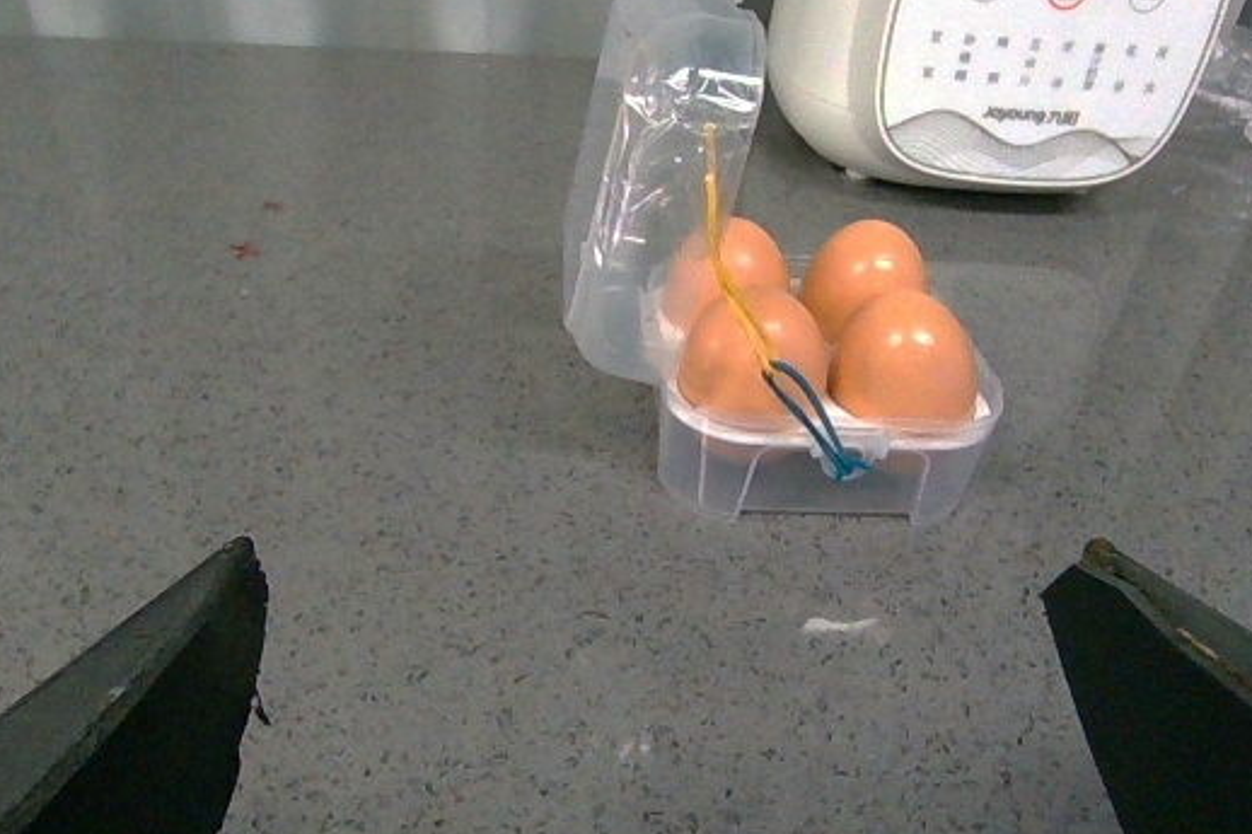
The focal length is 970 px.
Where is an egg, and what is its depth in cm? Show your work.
Position in the image: (902, 363)
Endpoints: (832, 356), (975, 356)
Size in pixels = 975 − 832 = 143 px
Physical size ≈ 3.9 cm
Depth = focal length × physical size ÷ size in pixels = 970 × 3.9 ÷ 143 = 26.5 cm
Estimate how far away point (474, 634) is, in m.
0.24
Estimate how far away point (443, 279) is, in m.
0.40
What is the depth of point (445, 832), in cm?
19.7
